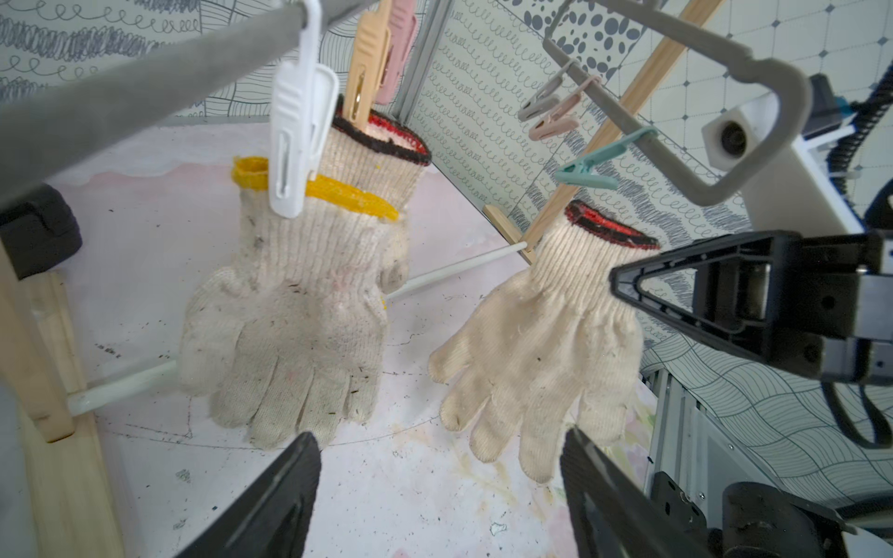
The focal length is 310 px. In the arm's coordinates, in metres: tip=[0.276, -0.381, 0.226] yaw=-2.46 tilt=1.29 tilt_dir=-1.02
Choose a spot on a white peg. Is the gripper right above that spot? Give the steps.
White peg: pixel (295, 131)
Spot straight below the gripper: (321, 544)
Offset right in the image ~ -0.071 m
Offset up in the image ~ 0.084 m
Image right, in the arm's axes = (cos(yaw), sin(yaw)) = (cos(-2.46), sin(-2.46)) = (-0.777, -0.630)
Image up, in the arm's axes = (-sin(yaw), cos(yaw)) = (0.630, -0.777)
Move = offset right * image right + offset up * image up = -0.071 * (-0.777, -0.630) + 0.084 * (0.630, -0.777) = (0.108, -0.021) m
New position = tip + move = (0.276, -0.381) + (0.108, -0.021) = (0.384, -0.402) m
Length of the move = sqrt(0.108**2 + (-0.021)**2) = 0.110 m
Lined up (within 0.02 m)? 0.110 >= 0.02, so no
